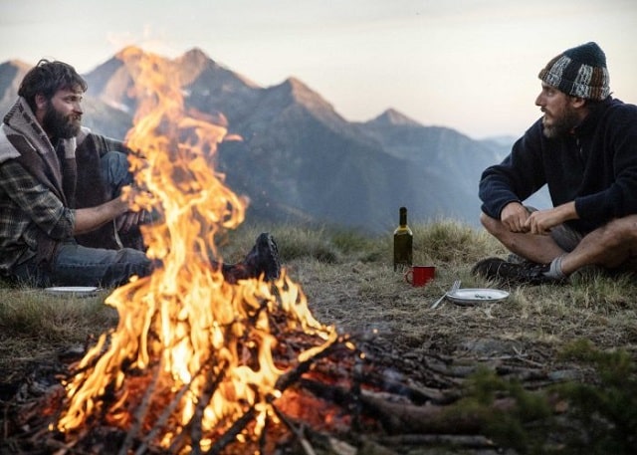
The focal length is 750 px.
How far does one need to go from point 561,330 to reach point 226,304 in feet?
7.15

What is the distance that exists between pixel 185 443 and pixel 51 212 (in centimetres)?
353

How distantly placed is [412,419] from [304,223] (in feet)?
21.4

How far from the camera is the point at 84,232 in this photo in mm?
5992

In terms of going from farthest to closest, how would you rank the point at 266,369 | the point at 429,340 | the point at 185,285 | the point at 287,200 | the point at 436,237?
the point at 287,200 → the point at 436,237 → the point at 429,340 → the point at 185,285 → the point at 266,369

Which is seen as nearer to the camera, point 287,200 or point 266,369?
point 266,369

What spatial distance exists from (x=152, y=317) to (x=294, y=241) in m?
4.48

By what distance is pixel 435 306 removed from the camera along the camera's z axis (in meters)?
5.09

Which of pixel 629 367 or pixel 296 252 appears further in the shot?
pixel 296 252

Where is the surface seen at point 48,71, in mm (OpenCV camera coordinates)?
(-2152, -1244, 5992)

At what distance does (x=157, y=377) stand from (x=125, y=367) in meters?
0.35

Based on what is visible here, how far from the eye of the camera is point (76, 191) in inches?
250

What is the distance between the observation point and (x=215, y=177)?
438 cm

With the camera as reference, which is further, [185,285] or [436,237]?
[436,237]

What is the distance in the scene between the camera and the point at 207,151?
4465 millimetres

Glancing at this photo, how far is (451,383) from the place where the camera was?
3145 millimetres

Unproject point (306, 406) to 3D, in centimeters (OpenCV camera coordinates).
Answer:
(-5, 69, 290)

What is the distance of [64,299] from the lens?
505 cm

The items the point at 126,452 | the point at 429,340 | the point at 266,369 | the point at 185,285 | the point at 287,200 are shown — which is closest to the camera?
the point at 126,452

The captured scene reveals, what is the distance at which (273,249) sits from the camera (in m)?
5.52

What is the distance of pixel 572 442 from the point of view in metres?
2.33

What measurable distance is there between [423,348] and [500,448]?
1.36 metres

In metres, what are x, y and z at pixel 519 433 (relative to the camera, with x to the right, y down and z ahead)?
(0.60, 0.62, 2.26)
